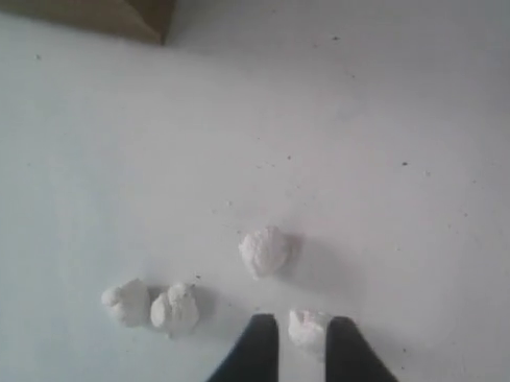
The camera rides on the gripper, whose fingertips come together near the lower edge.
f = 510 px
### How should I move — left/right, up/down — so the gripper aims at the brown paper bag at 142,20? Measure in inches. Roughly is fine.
2 in left; 3 in up.

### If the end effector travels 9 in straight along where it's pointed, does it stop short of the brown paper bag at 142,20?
No.

